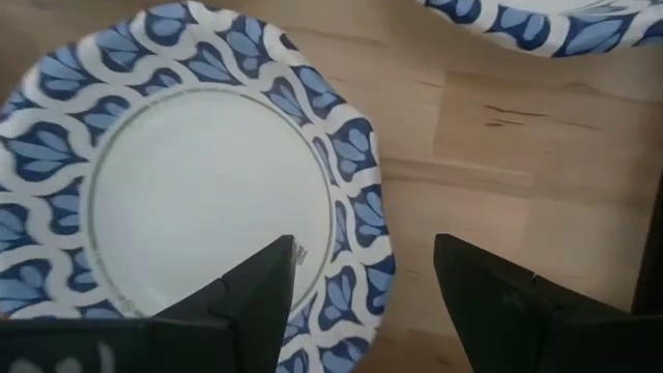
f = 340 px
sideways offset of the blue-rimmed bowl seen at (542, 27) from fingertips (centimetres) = right by 6.8
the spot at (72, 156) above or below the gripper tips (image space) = above
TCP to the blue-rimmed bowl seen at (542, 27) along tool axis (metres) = 0.041
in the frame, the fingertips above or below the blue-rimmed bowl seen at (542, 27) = below
